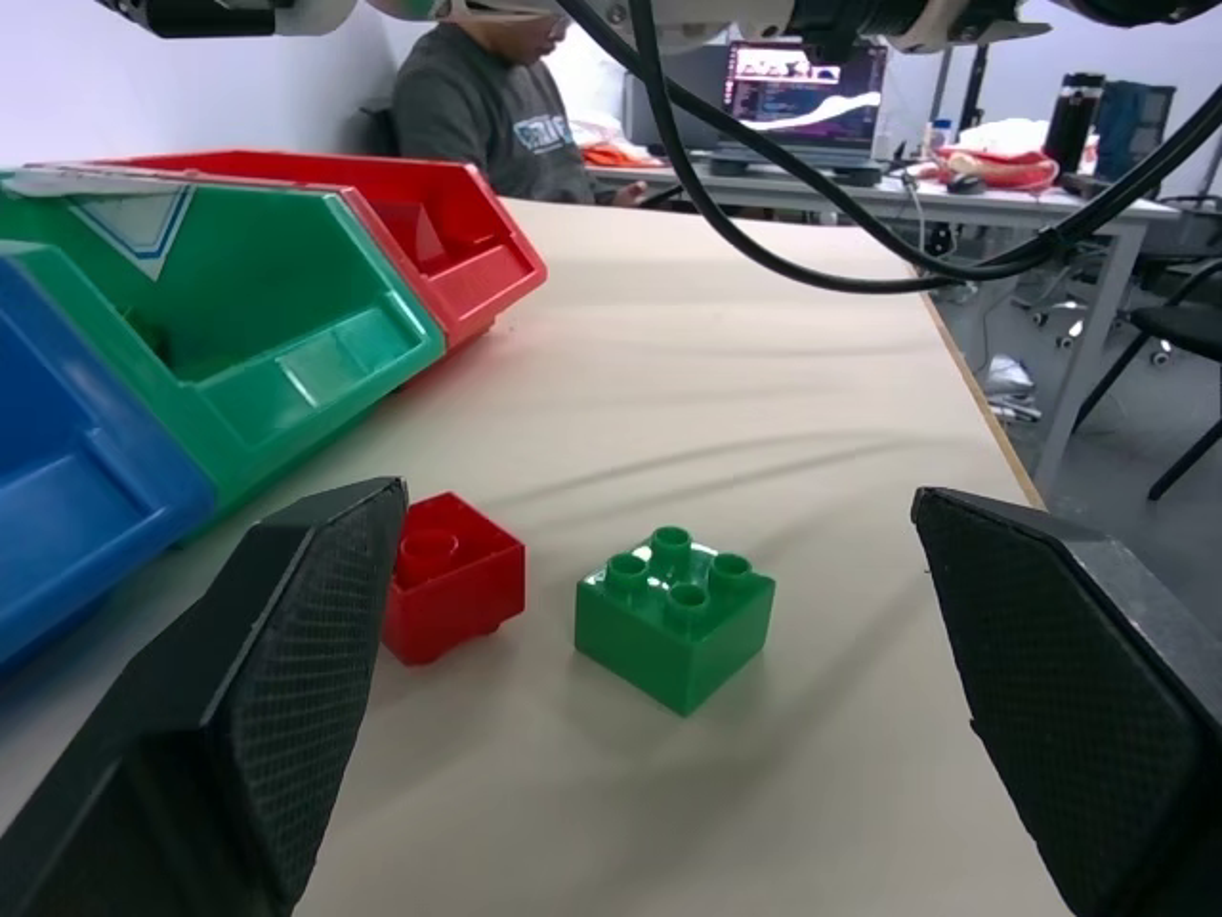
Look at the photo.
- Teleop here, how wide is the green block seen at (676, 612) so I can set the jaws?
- About 0.041 metres across.
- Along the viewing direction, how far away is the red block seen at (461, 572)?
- Around 0.165 metres.
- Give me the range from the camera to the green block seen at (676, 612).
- That's 0.157 metres.
